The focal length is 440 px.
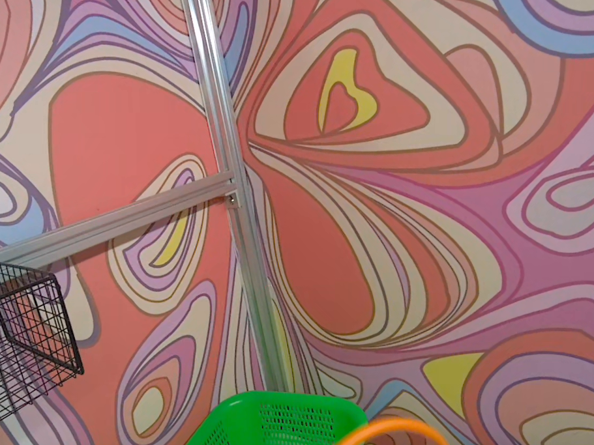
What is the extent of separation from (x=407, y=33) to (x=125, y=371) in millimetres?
556

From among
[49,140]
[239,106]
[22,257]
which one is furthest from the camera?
[239,106]

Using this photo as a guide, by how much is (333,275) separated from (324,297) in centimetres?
4.6

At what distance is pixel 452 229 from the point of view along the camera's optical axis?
0.595 m

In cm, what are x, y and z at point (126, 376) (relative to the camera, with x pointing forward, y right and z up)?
(59.3, -24.7, -21.0)

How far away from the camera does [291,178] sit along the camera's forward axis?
711mm

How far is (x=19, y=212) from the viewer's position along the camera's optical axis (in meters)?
0.491

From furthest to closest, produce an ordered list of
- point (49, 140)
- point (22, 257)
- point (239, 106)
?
point (239, 106) → point (49, 140) → point (22, 257)

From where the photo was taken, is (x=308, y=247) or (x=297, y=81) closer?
(x=297, y=81)

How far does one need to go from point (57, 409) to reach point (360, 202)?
1.600 ft

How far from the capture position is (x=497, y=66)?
1.718 ft

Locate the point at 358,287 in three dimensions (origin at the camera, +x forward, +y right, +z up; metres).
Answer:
(0.698, 0.093, -0.099)

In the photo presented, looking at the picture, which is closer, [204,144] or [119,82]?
[119,82]

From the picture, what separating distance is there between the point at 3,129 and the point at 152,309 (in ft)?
0.971

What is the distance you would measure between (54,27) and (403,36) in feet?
1.406

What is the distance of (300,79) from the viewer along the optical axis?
25.89 inches

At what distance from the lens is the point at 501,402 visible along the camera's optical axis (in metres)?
0.624

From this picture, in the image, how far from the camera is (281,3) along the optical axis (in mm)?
642

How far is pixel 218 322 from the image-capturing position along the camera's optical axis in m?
0.744

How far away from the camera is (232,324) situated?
77.4cm

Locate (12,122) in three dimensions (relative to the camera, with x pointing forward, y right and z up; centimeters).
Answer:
(49.3, -33.4, 10.8)

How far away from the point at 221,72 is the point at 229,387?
0.506 meters

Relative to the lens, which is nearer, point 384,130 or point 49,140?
point 49,140
